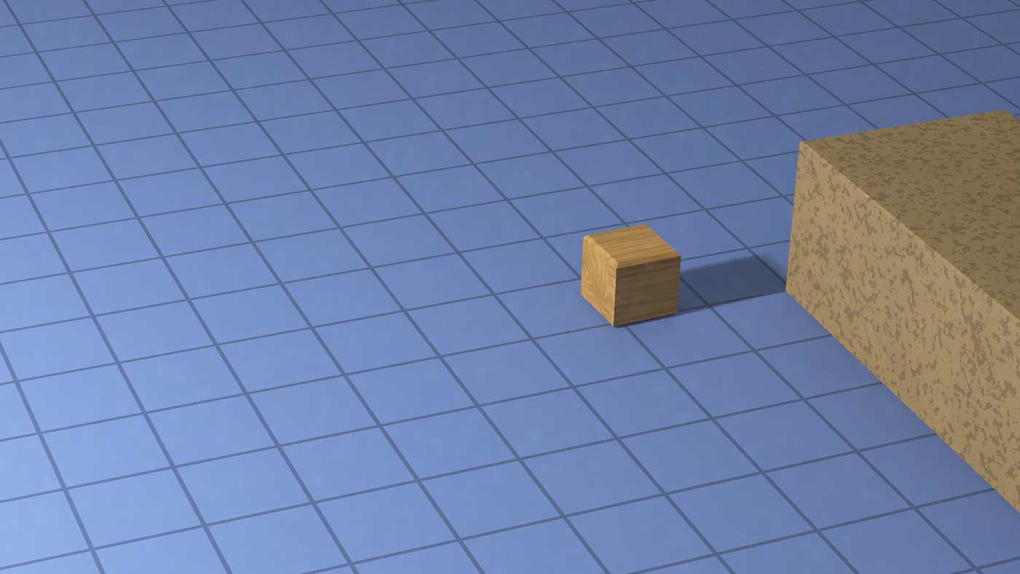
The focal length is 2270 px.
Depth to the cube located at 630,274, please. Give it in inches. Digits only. 33.5
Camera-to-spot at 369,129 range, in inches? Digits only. 39.9
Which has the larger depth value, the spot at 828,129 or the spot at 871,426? spot at 828,129
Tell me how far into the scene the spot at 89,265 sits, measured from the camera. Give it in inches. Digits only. 35.2
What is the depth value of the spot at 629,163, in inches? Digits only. 38.9
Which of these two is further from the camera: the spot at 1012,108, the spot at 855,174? spot at 1012,108
